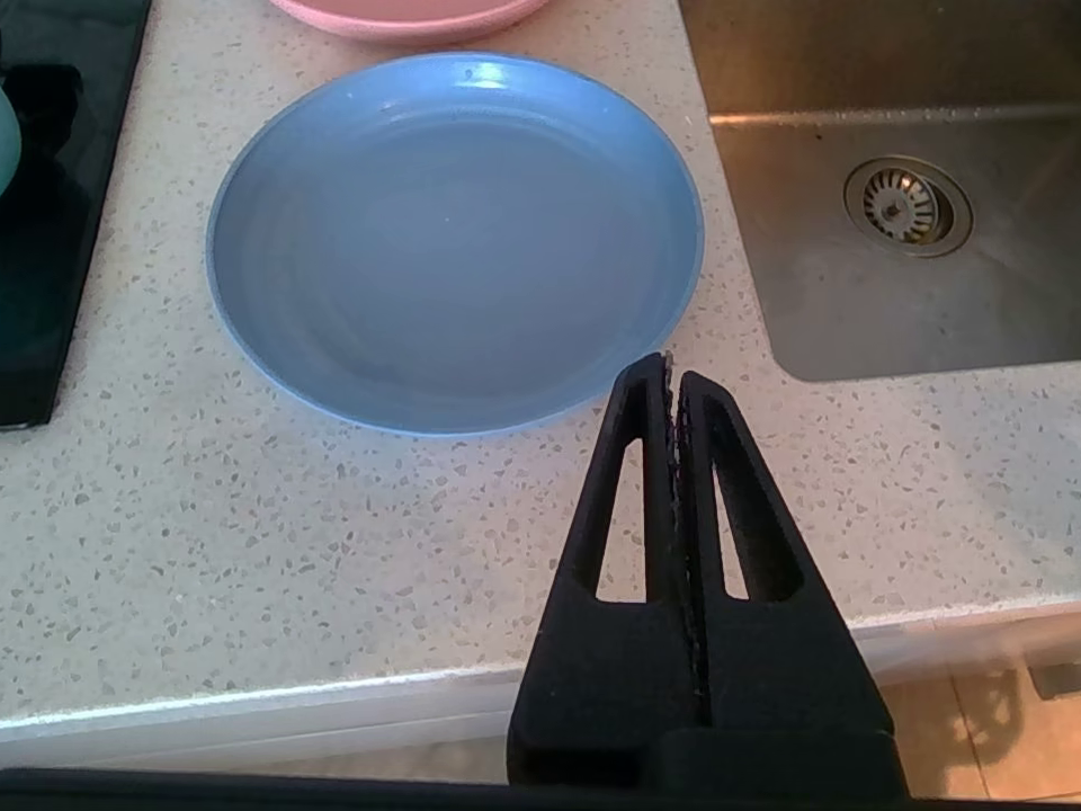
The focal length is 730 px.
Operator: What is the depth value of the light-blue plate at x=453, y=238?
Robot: Its depth is about 311 millimetres.
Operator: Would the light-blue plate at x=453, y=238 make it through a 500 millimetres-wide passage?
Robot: yes
